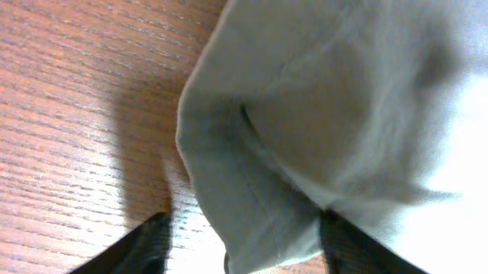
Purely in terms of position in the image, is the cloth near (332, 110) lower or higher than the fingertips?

higher

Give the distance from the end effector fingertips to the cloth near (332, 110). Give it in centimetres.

roughly 5.6 cm

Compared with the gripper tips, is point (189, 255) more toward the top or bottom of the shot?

bottom

